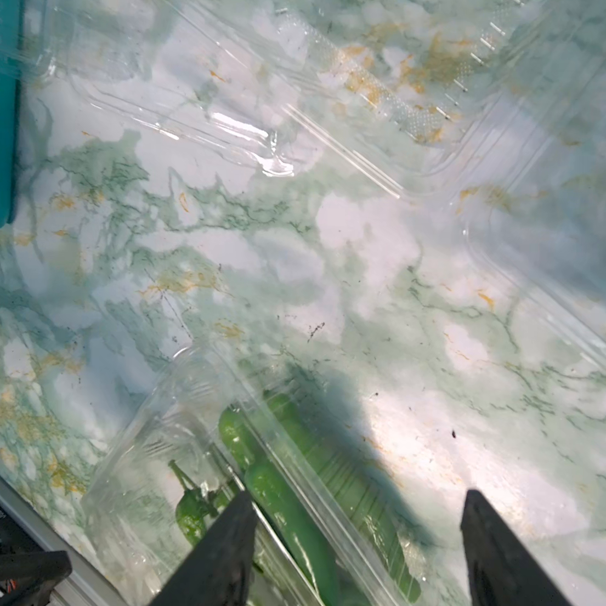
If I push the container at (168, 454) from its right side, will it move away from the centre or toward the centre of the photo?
away from the centre
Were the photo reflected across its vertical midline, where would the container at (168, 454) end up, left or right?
right
